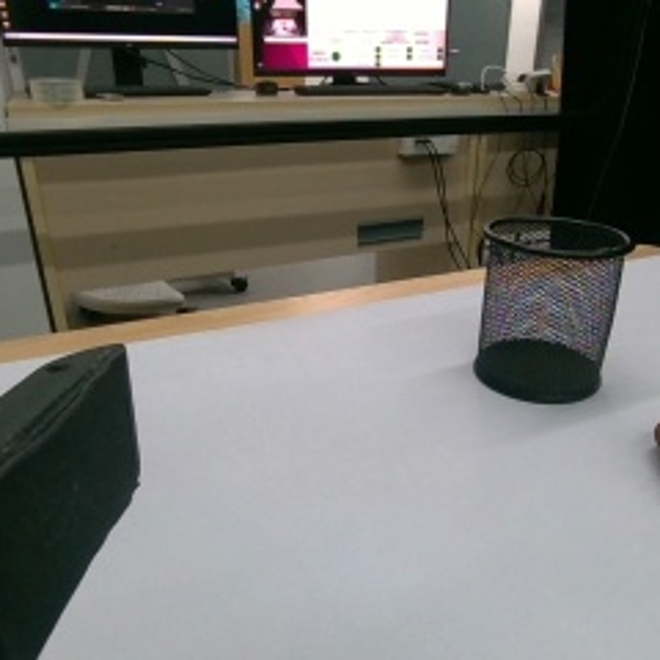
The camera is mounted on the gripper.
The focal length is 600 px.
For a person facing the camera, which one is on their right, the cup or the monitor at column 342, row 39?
the monitor
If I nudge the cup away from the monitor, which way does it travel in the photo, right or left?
right
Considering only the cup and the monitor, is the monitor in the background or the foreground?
the background
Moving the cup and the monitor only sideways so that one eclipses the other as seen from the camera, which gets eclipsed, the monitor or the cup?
the monitor
